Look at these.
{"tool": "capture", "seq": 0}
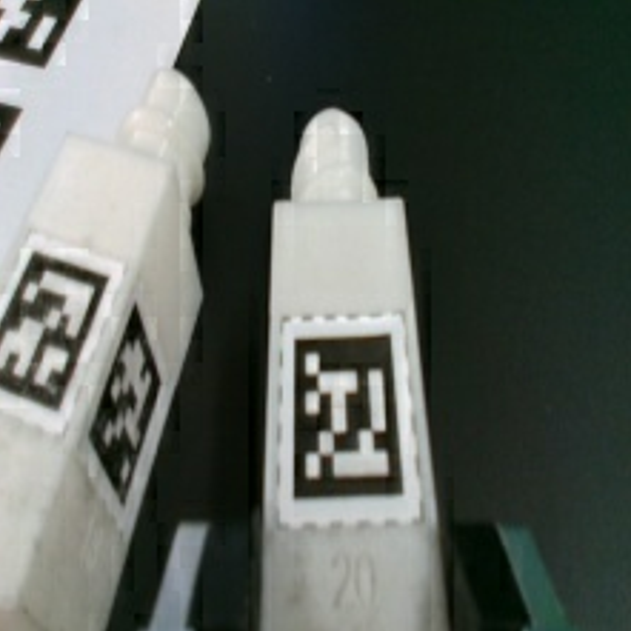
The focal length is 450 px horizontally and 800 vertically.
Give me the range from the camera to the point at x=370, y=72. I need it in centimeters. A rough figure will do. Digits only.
17

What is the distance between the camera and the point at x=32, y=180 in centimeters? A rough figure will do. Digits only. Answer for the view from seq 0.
15

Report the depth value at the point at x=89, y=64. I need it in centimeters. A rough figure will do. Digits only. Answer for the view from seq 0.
18

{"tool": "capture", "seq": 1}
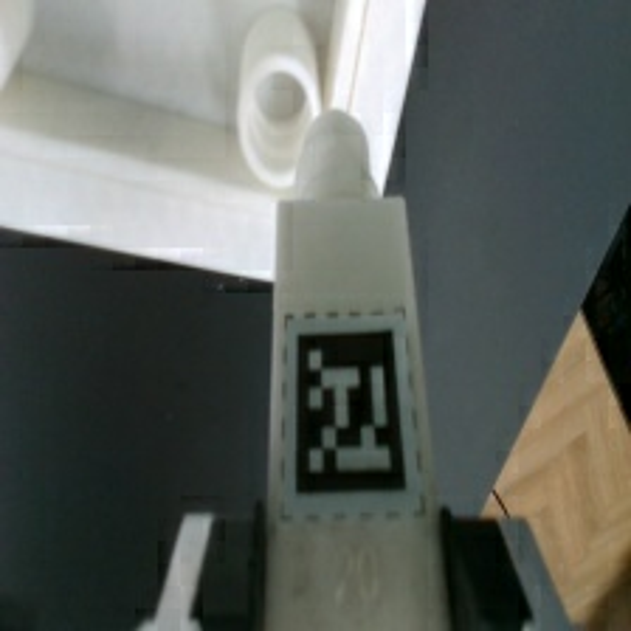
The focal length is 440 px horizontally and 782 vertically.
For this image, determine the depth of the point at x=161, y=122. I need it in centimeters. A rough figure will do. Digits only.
19

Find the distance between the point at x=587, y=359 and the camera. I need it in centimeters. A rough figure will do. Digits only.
138

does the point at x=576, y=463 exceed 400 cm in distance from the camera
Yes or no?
No

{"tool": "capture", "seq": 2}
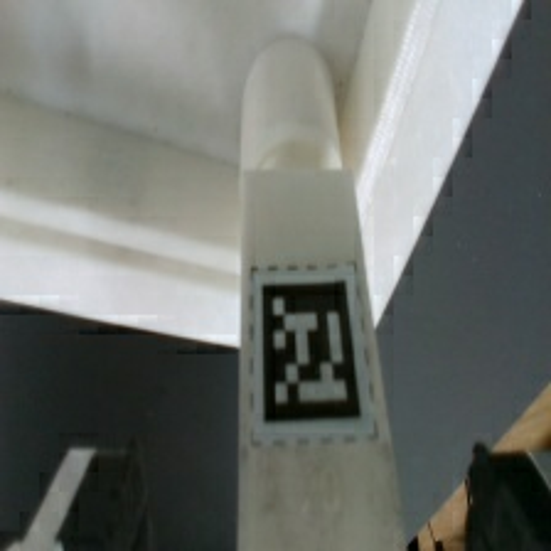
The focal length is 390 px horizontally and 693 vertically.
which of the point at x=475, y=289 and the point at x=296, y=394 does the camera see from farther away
point at x=475, y=289

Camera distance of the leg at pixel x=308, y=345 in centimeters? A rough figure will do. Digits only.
9

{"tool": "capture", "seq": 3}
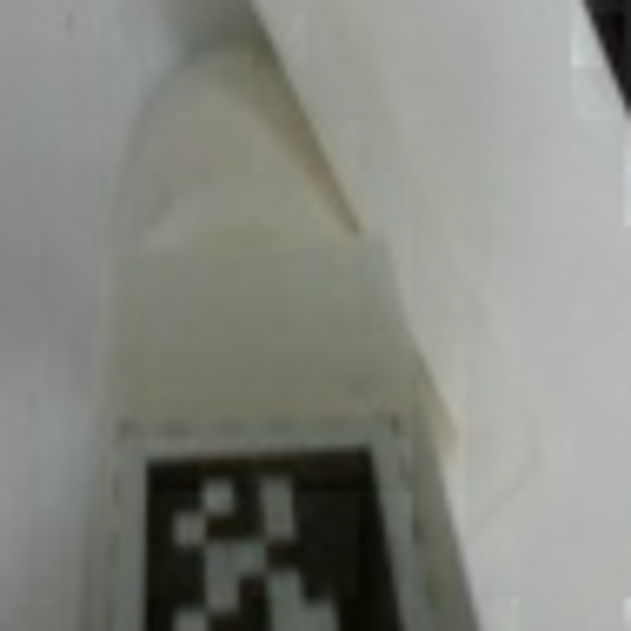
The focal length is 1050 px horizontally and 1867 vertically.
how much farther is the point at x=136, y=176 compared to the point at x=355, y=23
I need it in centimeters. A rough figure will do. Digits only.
2

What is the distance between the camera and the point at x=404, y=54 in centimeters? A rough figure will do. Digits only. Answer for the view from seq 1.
17

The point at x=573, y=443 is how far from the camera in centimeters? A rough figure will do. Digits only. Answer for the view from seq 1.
153

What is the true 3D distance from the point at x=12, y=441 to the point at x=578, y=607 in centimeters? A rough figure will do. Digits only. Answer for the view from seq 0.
12

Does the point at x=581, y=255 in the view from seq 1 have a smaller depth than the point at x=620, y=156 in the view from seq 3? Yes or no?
No

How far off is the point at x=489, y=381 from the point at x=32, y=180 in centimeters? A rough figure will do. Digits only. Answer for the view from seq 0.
15

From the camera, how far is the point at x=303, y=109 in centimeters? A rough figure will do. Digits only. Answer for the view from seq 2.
11

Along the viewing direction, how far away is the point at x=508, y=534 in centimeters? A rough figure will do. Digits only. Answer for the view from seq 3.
13

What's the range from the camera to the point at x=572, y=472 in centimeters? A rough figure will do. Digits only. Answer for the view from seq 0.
11

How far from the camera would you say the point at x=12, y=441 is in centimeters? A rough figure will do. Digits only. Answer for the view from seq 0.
9

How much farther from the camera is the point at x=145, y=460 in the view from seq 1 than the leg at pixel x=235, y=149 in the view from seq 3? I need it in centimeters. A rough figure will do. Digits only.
16

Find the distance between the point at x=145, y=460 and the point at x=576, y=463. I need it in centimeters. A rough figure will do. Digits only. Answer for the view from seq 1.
165

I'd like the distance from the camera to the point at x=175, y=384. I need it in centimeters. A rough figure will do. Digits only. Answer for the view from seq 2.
22

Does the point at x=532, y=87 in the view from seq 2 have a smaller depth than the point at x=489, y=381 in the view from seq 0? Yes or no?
No

